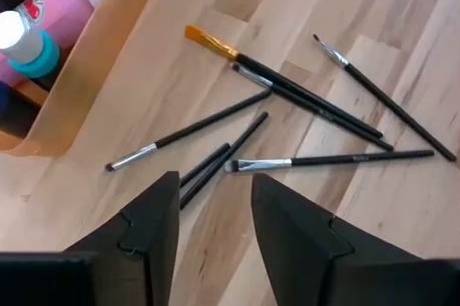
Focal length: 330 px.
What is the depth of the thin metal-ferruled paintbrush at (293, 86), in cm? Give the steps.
True size ≈ 18.1 cm
Endpoints: (185, 29), (380, 132)
Size in pixels = √((380 - 185)² + (132 - 29)²) = 221 px
Depth = focal length · true size / size in pixels = 330 · 18.1 / 221 = 27.0 cm
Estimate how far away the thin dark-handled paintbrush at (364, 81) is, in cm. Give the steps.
True size ≈ 14.3 cm
Endpoints: (313, 36), (455, 160)
Size in pixels = √((455 - 313)² + (160 - 36)²) = 189 px
Depth = focal length · true size / size in pixels = 330 · 14.3 / 189 = 25.0 cm
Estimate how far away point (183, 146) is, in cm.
26.9
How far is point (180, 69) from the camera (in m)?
0.287
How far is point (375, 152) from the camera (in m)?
0.247
